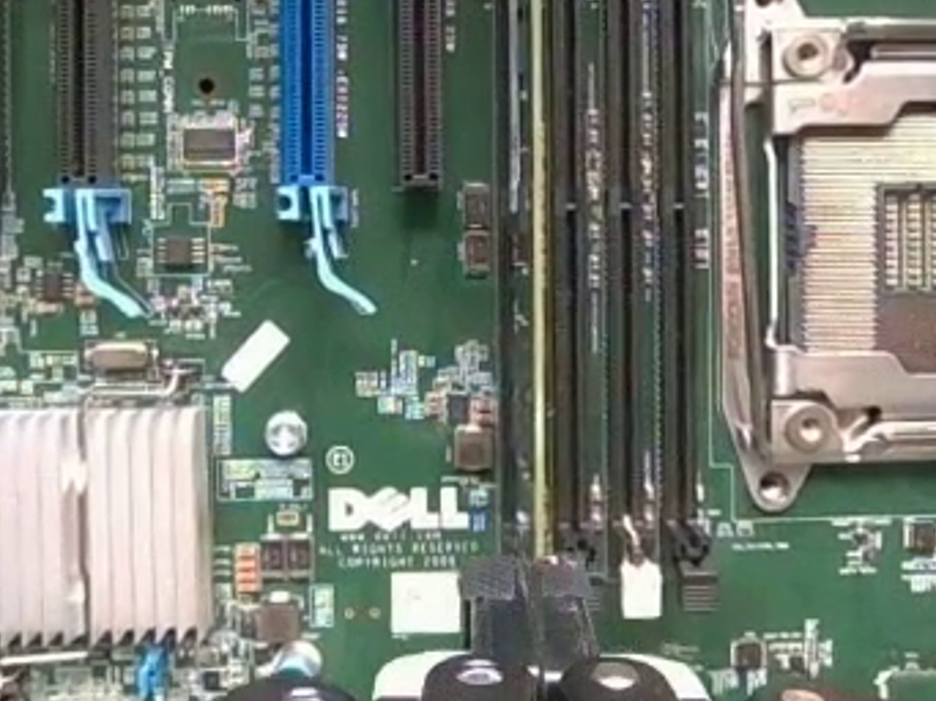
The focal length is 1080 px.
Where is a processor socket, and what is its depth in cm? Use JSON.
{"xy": [910, 162], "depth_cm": 20.5}
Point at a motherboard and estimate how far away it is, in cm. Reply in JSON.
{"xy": [532, 88], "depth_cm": 19.4}
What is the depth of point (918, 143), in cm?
20.5
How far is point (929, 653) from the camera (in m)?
0.208
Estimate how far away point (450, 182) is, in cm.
20.5
